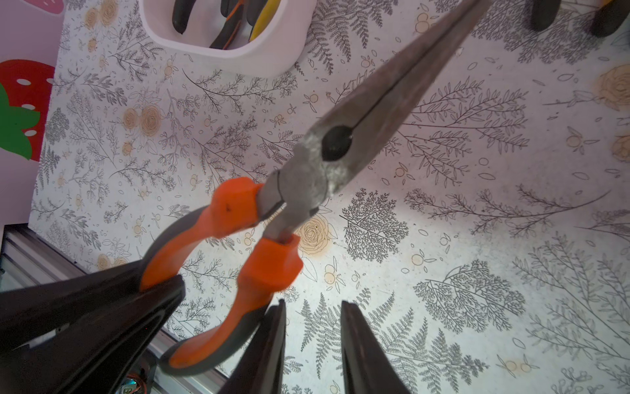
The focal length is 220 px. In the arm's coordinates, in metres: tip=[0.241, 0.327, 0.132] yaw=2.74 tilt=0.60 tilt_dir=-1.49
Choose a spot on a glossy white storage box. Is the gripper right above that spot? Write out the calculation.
Glossy white storage box: at (265, 56)
Where the gripper would land: (350, 258)
Offset right in the picture: about -0.065 m
Offset up in the picture: about 0.165 m
Picture right, in the arm's axes = (cos(yaw), sin(yaw)) = (cos(2.74), sin(2.74)) = (-0.920, 0.391)
Picture up, in the arm's axes = (-sin(yaw), cos(yaw)) = (-0.391, -0.920)
Move = offset right * picture right + offset up * picture up = -0.065 * (-0.920, 0.391) + 0.165 * (-0.391, -0.920) = (-0.005, -0.177) m
Target = tip + move = (0.241, 0.327) + (-0.005, -0.177) = (0.236, 0.150) m
Distance to move = sqrt((-0.005)^2 + (-0.177)^2) = 0.177 m
Lined up (within 0.02 m)? 0.177 >= 0.02, so no
